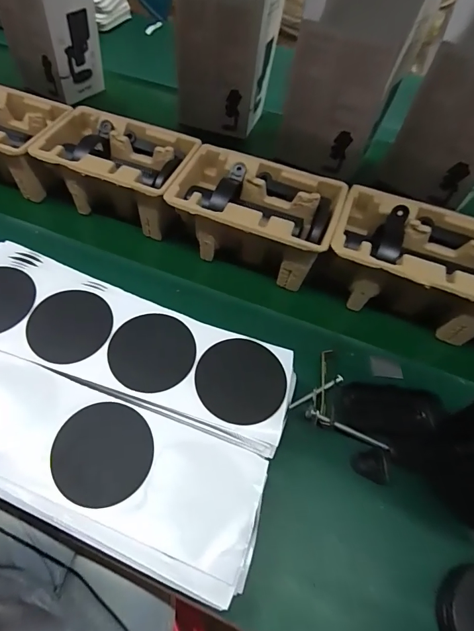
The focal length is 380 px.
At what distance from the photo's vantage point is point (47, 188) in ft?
2.017

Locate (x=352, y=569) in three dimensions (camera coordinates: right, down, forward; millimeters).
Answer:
(110, 251, 394)

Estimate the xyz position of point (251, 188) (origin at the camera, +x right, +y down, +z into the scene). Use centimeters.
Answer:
(1.7, -18.4, 55.7)

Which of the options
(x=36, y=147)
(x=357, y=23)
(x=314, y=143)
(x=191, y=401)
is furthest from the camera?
(x=314, y=143)

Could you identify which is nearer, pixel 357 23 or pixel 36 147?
pixel 36 147

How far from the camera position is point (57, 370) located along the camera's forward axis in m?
0.387

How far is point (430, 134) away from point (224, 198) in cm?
36.5

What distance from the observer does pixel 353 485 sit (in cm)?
43.3

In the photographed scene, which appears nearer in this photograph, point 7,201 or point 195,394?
point 195,394

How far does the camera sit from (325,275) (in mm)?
633

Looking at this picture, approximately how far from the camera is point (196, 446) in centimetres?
36.4

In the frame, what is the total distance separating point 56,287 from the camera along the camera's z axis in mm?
437

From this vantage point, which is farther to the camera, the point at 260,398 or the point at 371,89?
the point at 371,89

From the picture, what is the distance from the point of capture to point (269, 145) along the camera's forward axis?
0.796 m

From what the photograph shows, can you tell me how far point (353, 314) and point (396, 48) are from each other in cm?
37.7

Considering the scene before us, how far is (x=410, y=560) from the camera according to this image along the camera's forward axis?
1.310 feet

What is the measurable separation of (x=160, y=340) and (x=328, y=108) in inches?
19.43

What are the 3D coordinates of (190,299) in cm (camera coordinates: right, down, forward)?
(-7.0, -2.3, 54.2)

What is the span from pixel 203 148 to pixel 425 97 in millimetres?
360

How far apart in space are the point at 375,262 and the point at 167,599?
20.25 inches

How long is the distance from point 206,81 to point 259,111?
0.130 meters

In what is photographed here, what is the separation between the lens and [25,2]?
0.666 m

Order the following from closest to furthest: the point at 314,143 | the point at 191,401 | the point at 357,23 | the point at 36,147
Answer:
the point at 191,401, the point at 36,147, the point at 357,23, the point at 314,143
